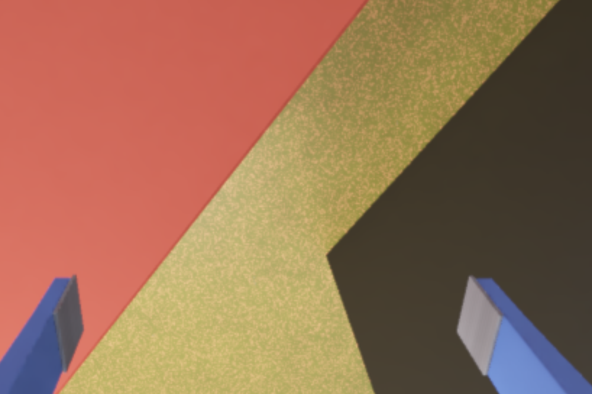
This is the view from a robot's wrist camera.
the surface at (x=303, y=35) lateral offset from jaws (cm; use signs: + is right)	2
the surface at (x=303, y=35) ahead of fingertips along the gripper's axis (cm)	12
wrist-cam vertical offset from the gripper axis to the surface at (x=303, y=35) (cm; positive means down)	-5
